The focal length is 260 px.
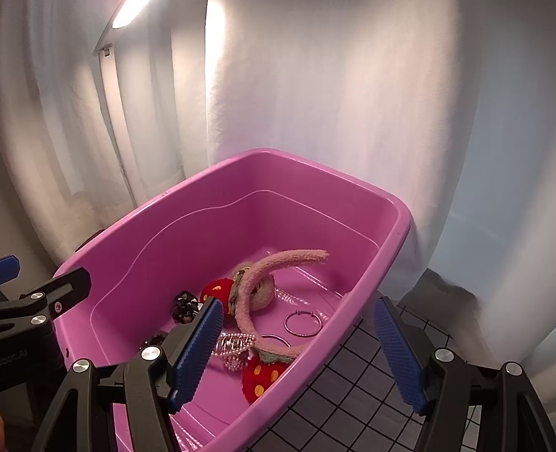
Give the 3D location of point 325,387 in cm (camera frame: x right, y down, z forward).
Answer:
(5.8, 20.8, 28.7)

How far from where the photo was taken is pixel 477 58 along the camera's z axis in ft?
0.407

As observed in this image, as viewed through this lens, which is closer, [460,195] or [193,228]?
[460,195]

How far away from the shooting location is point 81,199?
47.8 centimetres

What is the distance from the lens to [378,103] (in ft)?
0.806

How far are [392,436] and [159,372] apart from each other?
1.047 ft

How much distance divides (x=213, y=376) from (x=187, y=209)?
224 millimetres

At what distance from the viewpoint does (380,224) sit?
0.968 ft

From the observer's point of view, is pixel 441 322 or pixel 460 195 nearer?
pixel 460 195

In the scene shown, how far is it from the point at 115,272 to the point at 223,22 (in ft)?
1.051

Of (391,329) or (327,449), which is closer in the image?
(391,329)

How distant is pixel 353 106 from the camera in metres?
0.287

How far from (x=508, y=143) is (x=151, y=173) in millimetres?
623

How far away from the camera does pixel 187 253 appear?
1.151ft

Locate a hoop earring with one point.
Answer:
(303, 323)

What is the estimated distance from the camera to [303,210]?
1.239 ft

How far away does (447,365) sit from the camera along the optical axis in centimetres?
6.0

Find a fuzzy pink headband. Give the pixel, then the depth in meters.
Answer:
(251, 286), 0.346 meters

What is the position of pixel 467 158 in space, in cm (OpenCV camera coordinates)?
(20.9, -7.9, 22.9)
